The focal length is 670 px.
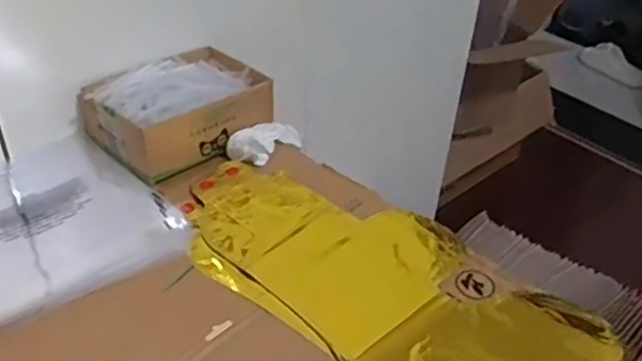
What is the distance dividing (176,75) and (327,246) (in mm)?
280

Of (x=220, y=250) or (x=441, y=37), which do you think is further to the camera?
(x=441, y=37)

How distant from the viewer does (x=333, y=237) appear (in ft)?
2.233

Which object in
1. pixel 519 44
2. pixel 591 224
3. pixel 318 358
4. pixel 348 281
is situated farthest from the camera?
pixel 591 224

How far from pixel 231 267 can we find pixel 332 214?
4.92 inches

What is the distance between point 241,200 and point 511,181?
1489mm

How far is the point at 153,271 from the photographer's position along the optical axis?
637 mm

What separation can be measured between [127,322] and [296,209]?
0.212 metres

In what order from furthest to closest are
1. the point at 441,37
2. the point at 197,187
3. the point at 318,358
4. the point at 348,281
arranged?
the point at 441,37
the point at 197,187
the point at 348,281
the point at 318,358

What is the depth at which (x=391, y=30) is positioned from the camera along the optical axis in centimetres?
148.0

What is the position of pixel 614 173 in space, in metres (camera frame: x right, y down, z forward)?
(0.932, -0.022, 2.112)

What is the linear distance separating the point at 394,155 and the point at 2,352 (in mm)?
1279

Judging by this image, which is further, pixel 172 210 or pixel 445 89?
pixel 445 89

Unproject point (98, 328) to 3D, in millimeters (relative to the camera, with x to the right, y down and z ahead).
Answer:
(-191, 127, 573)

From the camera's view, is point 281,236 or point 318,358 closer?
point 318,358

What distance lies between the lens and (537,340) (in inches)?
23.33

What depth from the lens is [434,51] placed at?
4.845 feet

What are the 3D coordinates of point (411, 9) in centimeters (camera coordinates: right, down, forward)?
(19.0, -35.7, 140.9)

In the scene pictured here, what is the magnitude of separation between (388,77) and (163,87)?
89.1 centimetres

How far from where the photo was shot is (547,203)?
6.792 ft

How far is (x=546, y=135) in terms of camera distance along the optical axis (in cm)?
204.3

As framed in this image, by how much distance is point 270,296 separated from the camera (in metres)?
0.617

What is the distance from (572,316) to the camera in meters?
0.623
